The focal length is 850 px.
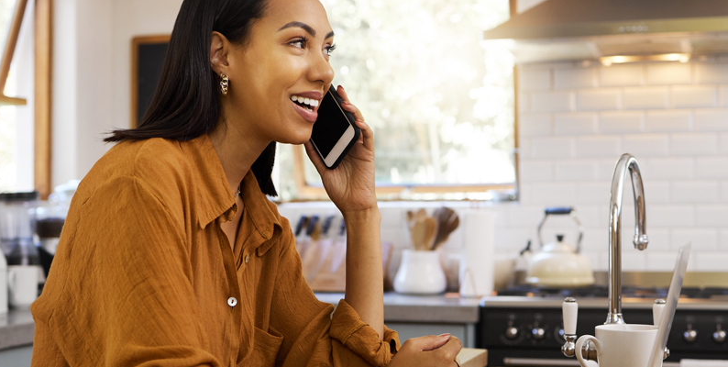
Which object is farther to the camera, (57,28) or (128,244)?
(57,28)

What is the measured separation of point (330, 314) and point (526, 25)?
209cm

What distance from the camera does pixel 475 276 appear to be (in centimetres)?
342

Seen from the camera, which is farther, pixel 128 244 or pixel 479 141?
pixel 479 141

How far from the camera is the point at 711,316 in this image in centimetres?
290

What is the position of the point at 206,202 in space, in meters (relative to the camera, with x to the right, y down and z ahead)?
(-0.23, 0.03, 1.25)

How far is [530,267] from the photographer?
3.42m

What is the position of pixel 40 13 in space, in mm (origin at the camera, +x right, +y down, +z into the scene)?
(-1525, -801, 4016)

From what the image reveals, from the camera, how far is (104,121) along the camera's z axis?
167 inches

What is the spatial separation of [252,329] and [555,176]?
2563mm

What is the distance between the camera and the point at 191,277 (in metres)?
1.13

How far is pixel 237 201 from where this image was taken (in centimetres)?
150

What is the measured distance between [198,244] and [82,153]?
307 cm

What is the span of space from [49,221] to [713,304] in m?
2.50

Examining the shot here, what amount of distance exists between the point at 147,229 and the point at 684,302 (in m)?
2.39

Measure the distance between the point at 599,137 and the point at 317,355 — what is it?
2613mm

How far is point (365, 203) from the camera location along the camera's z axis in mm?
1627

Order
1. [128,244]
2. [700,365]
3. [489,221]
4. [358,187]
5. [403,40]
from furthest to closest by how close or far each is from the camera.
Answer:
[403,40], [489,221], [700,365], [358,187], [128,244]

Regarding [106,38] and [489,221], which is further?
[106,38]

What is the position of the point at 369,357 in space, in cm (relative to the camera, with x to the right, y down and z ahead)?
(1, 28, 135)

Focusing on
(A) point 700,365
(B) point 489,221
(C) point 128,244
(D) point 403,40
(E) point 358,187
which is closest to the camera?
(C) point 128,244

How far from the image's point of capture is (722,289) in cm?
328

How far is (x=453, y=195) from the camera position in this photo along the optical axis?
3988mm
